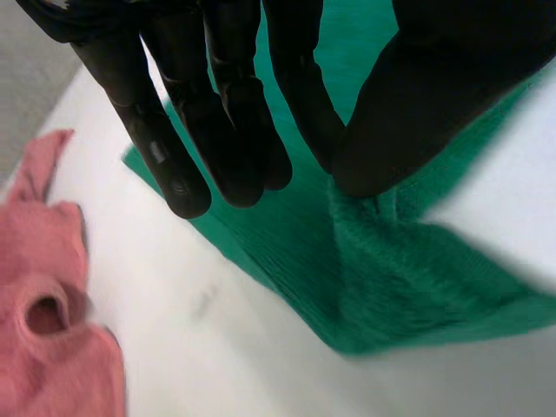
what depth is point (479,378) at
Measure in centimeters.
14.2 cm

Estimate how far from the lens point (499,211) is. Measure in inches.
6.1 in

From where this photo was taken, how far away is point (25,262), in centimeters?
36.7 cm

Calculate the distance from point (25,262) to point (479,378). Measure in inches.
16.7 in

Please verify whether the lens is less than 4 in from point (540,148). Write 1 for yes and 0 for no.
0

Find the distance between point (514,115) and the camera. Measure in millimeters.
170 mm

